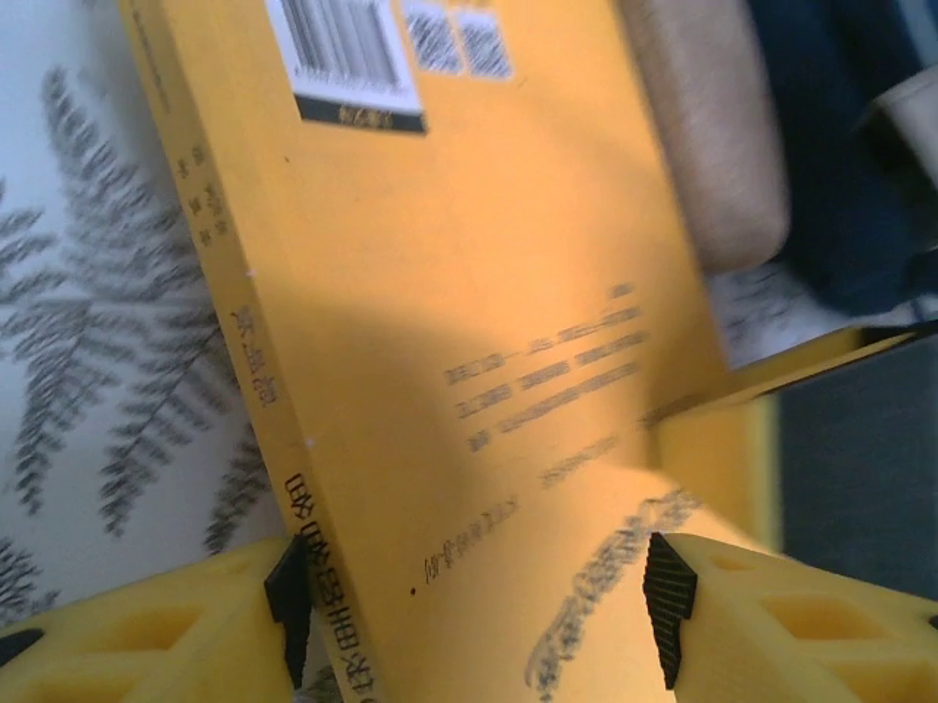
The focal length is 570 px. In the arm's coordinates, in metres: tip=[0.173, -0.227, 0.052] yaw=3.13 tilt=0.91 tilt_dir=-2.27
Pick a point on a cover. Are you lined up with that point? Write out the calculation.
Cover: at (484, 295)
Where the gripper would land if it went straight down: (441, 553)
Gap right in the picture ≈ 0.013 m
Gap up in the picture ≈ 0.052 m
Picture right, in the arm's axes = (cos(yaw), sin(yaw)) = (cos(3.13), sin(3.13)) = (-1.000, 0.012)
Picture up, in the arm's axes = (-sin(yaw), cos(yaw)) = (-0.012, -1.000)
Move = gap right × picture right + gap up × picture up = 0.013 × (-1.000, 0.012) + 0.052 × (-0.012, -1.000) = (-0.014, -0.052) m
New position = tip + move = (0.173, -0.227) + (-0.014, -0.052) = (0.159, -0.279) m
Length of the move = √((-0.014)² + (-0.052)²) = 0.054 m
Lined up (within 0.02 m)? 0.054 ≥ 0.02, so no
